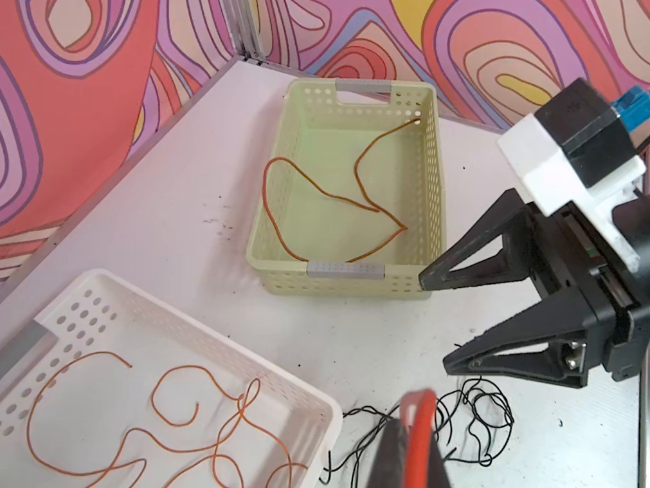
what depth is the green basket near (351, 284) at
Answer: 48.8 cm
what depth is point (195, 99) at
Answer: 76.3 cm
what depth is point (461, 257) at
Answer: 25.2 cm
